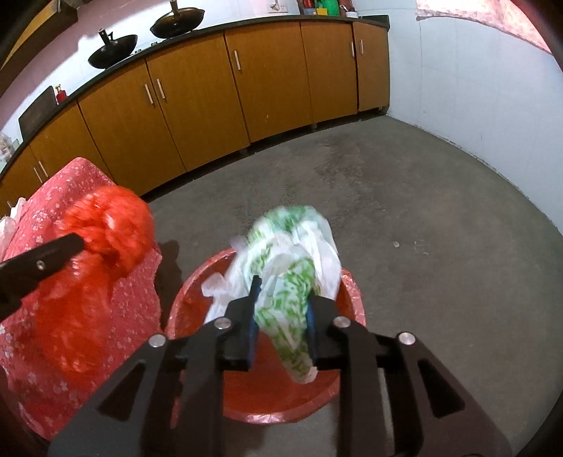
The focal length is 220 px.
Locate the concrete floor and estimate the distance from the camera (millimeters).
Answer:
[405,197], 754 millimeters

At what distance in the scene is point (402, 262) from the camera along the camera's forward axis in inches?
22.44

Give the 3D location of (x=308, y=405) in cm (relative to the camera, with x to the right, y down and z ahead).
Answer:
(3.2, 19.9, 18.2)

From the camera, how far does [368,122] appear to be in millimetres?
1322

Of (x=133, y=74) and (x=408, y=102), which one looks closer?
(x=133, y=74)

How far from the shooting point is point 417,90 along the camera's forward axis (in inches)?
40.64

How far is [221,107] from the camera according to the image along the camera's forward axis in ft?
3.005

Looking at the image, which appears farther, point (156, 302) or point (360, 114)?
point (360, 114)

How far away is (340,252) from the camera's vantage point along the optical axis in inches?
25.10

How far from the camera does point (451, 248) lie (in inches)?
21.77

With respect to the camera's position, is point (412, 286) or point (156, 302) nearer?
point (156, 302)

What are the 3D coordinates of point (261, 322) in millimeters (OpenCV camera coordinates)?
(-7, 38, 82)

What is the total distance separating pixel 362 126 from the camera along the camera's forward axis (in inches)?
49.98

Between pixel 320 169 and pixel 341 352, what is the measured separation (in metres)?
0.967

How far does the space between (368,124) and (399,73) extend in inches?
20.40

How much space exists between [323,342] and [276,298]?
0.028 m

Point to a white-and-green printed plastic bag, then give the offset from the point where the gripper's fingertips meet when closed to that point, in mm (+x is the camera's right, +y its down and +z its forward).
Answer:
(292, 260), offset (5, -21, -24)

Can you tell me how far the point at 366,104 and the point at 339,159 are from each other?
0.668 m

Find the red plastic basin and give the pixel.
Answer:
(267, 397)

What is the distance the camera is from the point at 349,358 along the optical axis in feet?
0.188
